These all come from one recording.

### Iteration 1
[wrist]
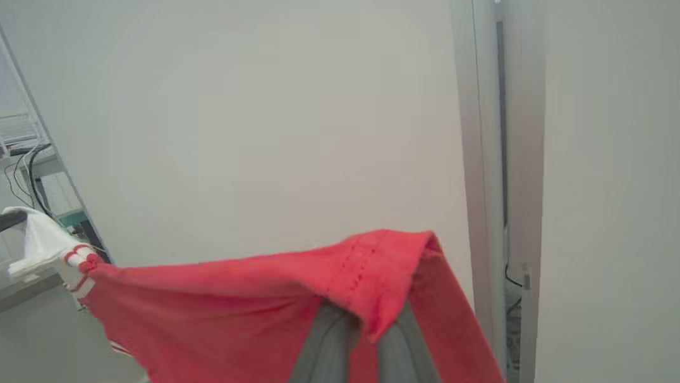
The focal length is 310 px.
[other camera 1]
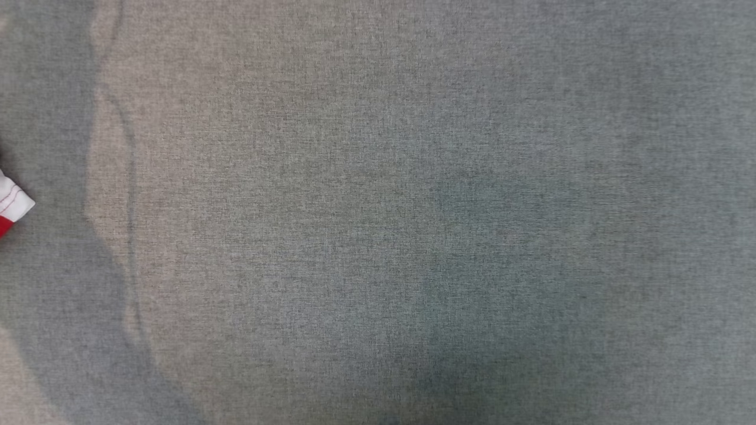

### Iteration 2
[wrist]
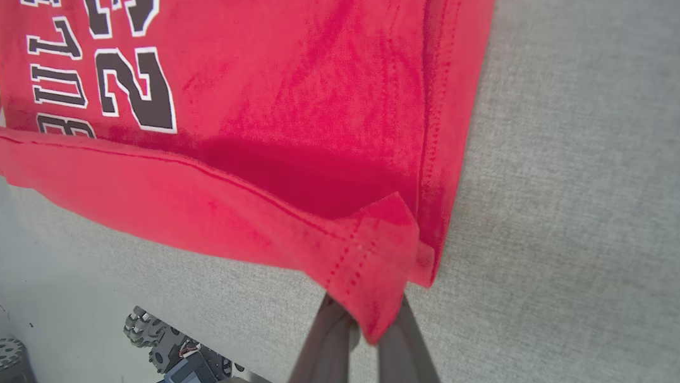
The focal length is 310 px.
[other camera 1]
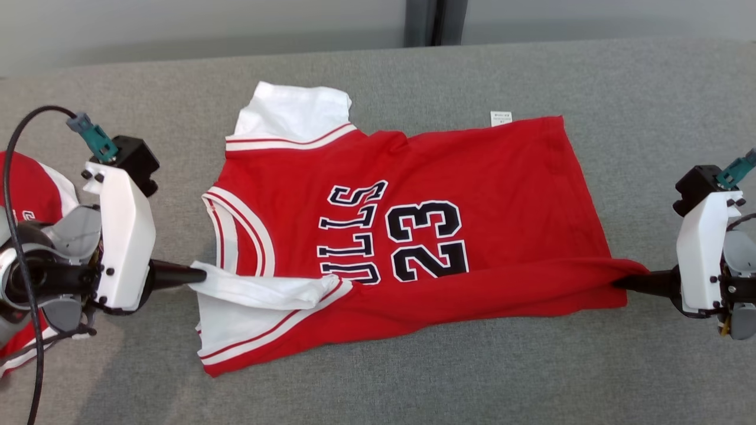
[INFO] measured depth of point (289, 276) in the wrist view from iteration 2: 16.9 cm
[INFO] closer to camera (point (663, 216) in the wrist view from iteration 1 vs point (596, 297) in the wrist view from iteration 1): Point (663, 216) in the wrist view from iteration 1
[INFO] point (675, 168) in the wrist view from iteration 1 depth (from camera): 22.3 cm
